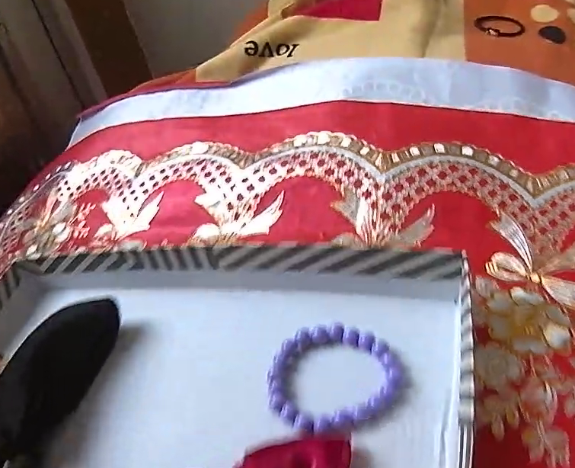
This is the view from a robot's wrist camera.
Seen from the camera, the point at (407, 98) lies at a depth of 0.352 meters.
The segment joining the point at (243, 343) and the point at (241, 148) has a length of 0.184 meters.
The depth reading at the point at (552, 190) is 0.289 meters.
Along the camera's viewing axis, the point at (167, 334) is 0.275 meters out.
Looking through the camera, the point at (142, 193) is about 0.393 meters away.
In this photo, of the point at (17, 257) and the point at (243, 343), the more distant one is the point at (17, 257).
